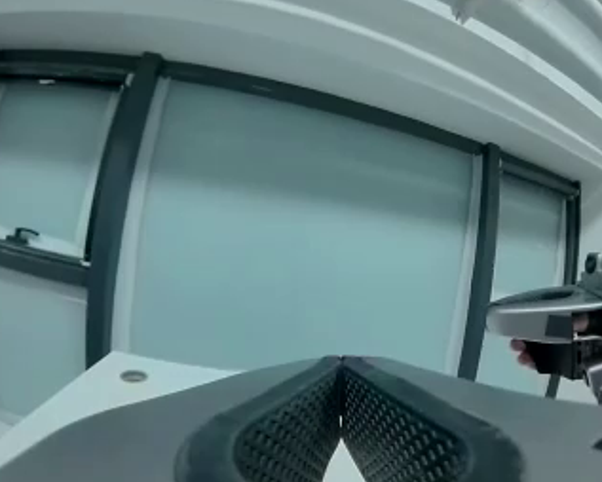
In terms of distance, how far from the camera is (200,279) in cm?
115.6

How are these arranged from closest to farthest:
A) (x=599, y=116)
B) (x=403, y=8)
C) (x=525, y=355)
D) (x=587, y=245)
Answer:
1. (x=525, y=355)
2. (x=403, y=8)
3. (x=599, y=116)
4. (x=587, y=245)

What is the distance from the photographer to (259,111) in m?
1.173

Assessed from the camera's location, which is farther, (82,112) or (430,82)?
(82,112)

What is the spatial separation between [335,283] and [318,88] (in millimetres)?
858

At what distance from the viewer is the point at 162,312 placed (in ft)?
3.727

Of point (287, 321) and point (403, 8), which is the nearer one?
point (403, 8)

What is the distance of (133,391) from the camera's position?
1.875 ft

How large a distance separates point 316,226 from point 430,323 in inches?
30.11

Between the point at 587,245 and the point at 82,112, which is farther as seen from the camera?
the point at 587,245

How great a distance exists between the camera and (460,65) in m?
0.974

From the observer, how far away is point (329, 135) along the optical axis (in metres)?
1.227

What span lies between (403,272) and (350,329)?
0.366m

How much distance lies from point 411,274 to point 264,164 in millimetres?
847

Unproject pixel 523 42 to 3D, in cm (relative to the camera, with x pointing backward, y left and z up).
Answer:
(-75.1, -83.9, 76.0)

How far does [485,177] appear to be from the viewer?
1313 millimetres

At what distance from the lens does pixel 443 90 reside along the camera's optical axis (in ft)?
3.078

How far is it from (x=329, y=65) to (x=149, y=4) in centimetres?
68.6

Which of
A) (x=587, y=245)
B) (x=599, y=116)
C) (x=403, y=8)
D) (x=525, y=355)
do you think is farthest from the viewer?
(x=587, y=245)

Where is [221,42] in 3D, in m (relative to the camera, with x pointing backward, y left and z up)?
(-0.891, 0.306, 0.706)

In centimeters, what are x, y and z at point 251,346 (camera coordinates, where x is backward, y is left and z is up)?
(-119.4, 21.3, -44.6)

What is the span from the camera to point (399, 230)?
1293 mm

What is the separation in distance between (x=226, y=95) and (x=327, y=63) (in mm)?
472
